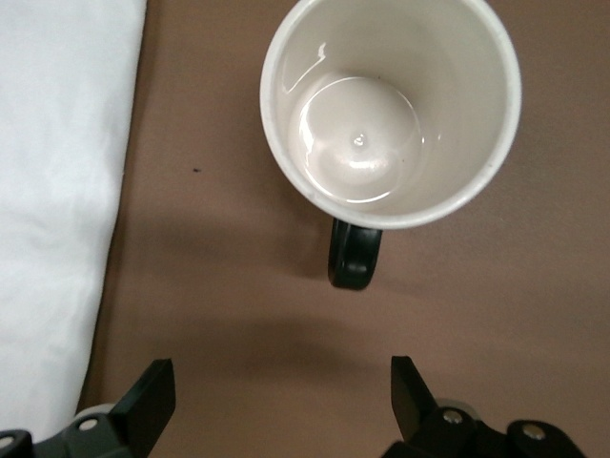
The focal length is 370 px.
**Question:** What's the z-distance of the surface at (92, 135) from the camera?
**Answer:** 22.6 centimetres

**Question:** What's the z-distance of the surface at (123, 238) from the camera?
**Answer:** 23.4 centimetres

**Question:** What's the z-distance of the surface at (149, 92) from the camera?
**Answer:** 23.1 centimetres

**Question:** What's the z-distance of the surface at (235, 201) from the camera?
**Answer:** 23.2 centimetres

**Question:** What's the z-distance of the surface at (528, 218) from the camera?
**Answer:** 22.8 centimetres

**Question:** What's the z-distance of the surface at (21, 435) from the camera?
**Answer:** 10.0 centimetres

